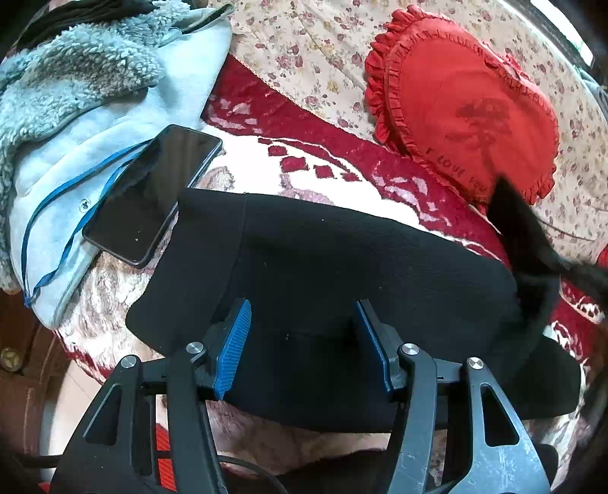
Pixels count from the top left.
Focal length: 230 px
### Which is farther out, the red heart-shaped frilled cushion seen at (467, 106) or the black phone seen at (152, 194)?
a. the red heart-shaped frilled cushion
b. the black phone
a.

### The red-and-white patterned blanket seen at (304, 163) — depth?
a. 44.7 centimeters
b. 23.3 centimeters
b.

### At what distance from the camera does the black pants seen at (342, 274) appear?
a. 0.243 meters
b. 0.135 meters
b.

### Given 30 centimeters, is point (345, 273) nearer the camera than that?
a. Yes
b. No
a.

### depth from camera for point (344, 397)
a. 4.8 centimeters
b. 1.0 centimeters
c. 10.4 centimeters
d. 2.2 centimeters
c.

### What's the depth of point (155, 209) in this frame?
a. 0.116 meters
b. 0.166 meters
b.

